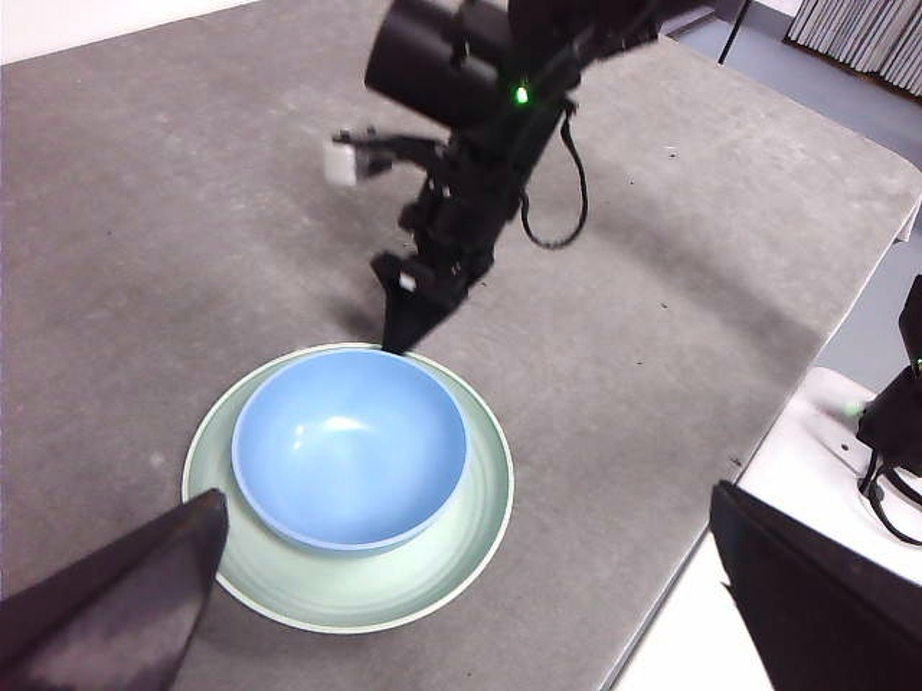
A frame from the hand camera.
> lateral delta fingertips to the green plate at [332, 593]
8.0 cm left
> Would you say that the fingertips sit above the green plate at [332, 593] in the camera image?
yes
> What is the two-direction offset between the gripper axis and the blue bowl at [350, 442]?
8.2 cm left and 14.2 cm down
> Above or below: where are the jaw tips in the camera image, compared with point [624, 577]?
above
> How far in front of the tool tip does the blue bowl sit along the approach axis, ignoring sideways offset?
about 28.2 cm
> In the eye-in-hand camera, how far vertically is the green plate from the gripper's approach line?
19.1 cm down
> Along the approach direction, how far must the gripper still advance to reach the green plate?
about 19.4 cm
